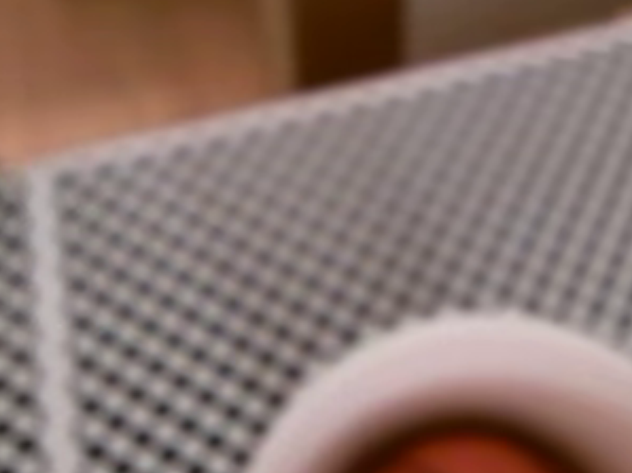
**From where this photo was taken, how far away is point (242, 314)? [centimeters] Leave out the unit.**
22.9

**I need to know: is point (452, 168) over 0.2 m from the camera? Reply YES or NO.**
YES

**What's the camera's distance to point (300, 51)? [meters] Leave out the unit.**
0.450

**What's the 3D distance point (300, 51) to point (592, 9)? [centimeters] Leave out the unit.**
20.0

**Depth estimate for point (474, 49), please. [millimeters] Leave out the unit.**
486

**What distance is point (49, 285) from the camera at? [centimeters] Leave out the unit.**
23.4

